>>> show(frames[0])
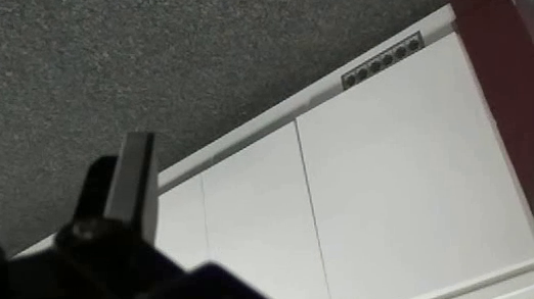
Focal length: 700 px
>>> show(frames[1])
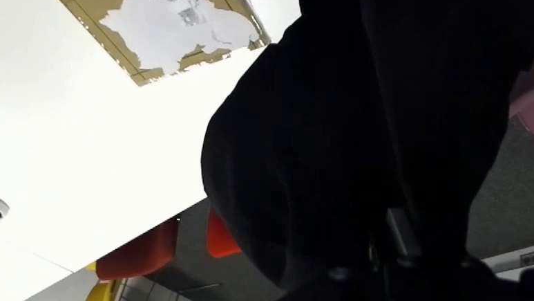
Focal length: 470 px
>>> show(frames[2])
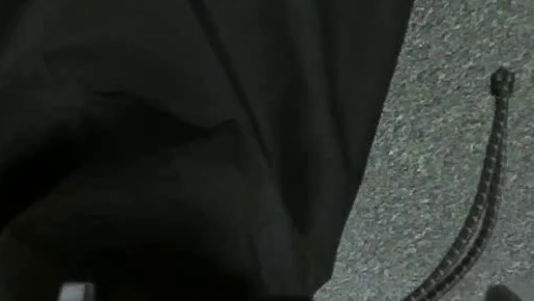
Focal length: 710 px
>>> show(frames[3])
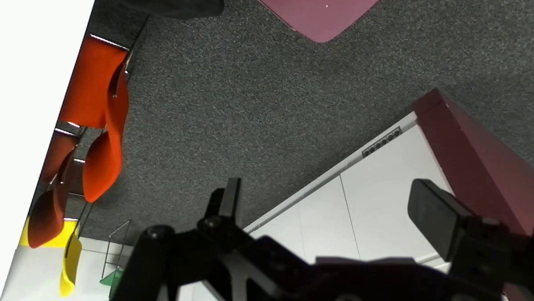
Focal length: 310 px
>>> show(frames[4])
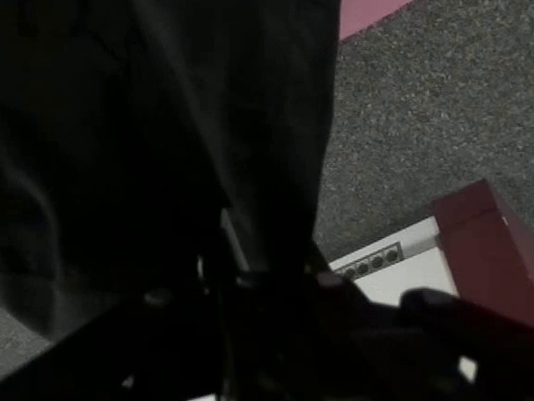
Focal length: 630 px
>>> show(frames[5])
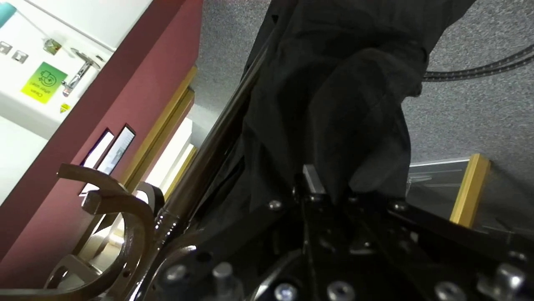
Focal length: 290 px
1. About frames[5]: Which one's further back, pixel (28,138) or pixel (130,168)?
pixel (130,168)
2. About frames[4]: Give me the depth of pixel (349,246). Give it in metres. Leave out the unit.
2.13
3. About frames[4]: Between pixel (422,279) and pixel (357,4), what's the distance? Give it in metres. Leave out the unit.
1.14
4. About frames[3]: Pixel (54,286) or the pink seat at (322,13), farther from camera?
pixel (54,286)
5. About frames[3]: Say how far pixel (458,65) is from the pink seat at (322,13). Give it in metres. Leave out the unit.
1.14
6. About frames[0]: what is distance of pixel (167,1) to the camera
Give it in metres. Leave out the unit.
2.01
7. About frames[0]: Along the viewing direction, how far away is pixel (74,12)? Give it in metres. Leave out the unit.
1.99
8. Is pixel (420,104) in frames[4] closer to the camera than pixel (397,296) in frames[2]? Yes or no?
yes
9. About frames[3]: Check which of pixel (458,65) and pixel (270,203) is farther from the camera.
pixel (270,203)
